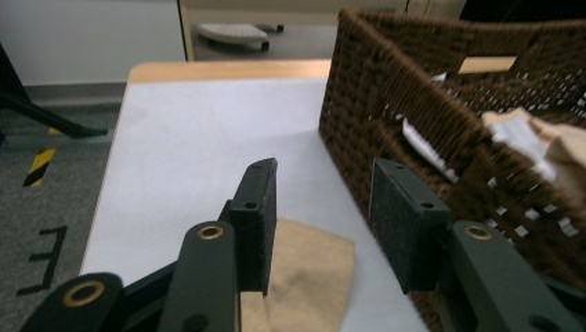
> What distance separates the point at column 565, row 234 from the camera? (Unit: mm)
From the viewpoint of this photo, the point at column 565, row 234 is 112 mm away.
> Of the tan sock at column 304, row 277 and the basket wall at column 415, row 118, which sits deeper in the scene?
Seen from the camera, of the tan sock at column 304, row 277 and the basket wall at column 415, row 118 the further one is the tan sock.
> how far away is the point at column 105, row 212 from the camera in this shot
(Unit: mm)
From the viewpoint of this photo, the point at column 105, row 212 is 231 mm away.
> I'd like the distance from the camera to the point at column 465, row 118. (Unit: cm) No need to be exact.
In camera coordinates, the point at column 465, row 118 has a depth of 14 cm.
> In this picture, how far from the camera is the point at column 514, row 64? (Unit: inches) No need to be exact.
The point at column 514, row 64 lies at roughly 13 in from the camera.
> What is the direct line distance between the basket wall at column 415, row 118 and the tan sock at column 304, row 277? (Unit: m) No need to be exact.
Taking depth into account, the basket wall at column 415, row 118 and the tan sock at column 304, row 277 are 0.13 m apart.
